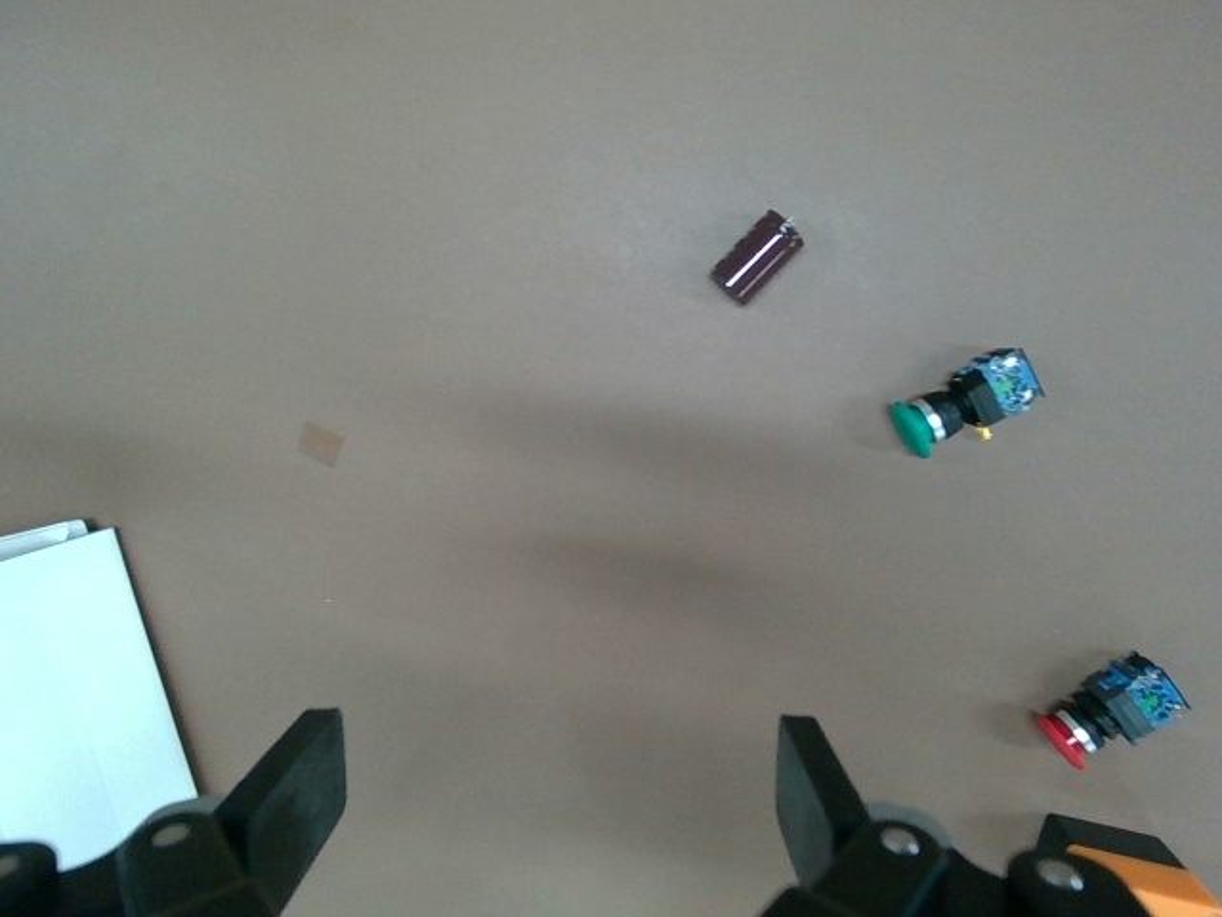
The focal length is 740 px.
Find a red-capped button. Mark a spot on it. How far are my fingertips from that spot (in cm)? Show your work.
Where the fingertips would meet: pixel (567, 730), depth ≈ 16.4 cm
Red-capped button: pixel (1114, 707), depth ≈ 45.4 cm
Forward = object depth - fingertip depth = 45.4 - 16.4 = 29.0 cm
Right of the fingertips ≈ 32.0 cm
Down from the fingertips ≈ 9.3 cm
Total distance = √(forward² + right² + down²) = √(29.0² + 32.0² + 9.3²) = 44.2 cm
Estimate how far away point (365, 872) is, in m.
0.577
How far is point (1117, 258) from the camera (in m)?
0.430
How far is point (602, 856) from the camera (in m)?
0.547
